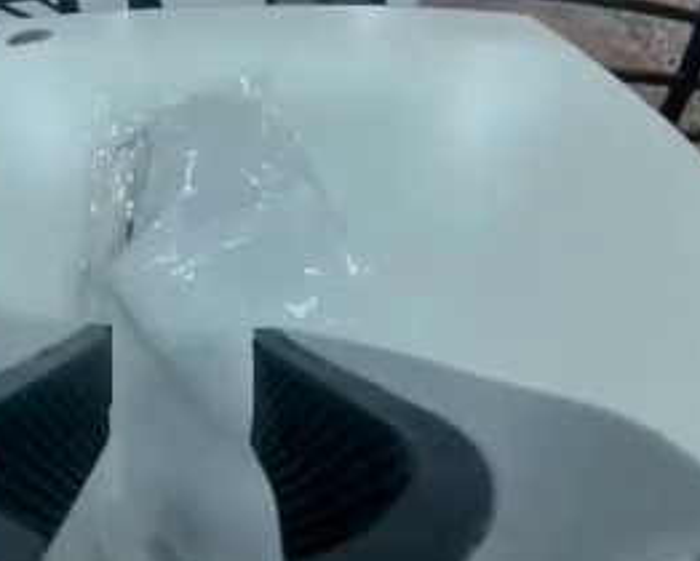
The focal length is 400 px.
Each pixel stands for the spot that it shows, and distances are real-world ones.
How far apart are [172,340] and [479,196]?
210 mm

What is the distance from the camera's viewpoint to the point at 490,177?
0.965 feet

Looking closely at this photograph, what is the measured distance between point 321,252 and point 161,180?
111 mm

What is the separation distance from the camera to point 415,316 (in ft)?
0.714

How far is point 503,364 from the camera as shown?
211 millimetres

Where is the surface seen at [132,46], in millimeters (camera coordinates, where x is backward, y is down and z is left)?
(-336, -244, 221)

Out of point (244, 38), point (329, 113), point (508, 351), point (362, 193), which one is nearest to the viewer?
point (508, 351)

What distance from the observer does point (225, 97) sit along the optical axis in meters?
0.303

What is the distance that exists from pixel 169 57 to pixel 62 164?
0.184 meters

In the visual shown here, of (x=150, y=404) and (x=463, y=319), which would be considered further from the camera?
(x=463, y=319)

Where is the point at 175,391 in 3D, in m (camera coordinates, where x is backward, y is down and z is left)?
(-0.168, 0.051, 0.069)

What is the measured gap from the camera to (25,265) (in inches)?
6.97

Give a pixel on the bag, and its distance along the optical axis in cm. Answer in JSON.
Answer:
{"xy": [204, 193], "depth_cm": 23.4}

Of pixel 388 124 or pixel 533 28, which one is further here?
pixel 533 28

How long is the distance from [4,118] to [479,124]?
1.344 feet

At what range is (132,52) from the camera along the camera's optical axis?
13.00 inches

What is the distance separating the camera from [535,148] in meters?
0.327

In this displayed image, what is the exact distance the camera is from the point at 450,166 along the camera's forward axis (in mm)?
295
